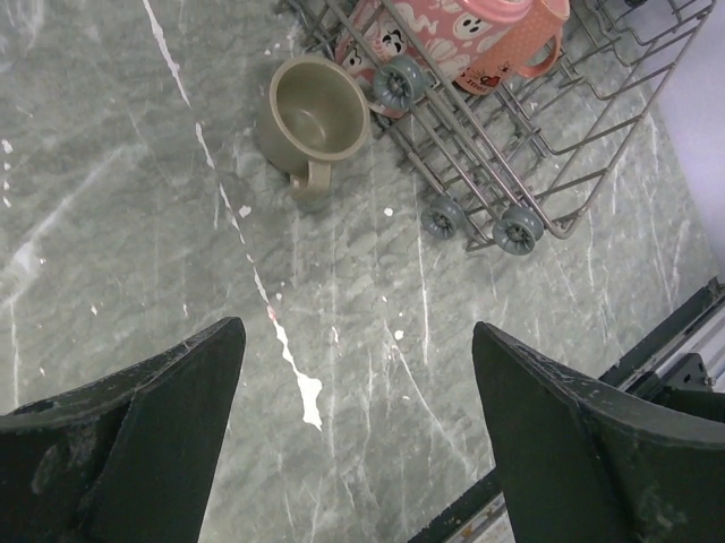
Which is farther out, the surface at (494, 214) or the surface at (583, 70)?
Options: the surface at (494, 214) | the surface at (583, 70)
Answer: the surface at (583, 70)
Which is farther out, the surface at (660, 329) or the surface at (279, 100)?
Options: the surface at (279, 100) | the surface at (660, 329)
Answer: the surface at (660, 329)
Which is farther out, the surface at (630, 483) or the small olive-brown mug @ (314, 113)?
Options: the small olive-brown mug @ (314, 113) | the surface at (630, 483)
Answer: the small olive-brown mug @ (314, 113)
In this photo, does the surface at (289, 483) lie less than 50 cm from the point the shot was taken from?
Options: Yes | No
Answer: Yes
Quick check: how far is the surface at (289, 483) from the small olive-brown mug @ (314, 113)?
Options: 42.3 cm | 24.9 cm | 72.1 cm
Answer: 24.9 cm
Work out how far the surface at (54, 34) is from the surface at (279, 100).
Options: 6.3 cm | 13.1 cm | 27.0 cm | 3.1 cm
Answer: 13.1 cm
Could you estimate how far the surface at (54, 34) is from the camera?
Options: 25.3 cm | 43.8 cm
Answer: 25.3 cm
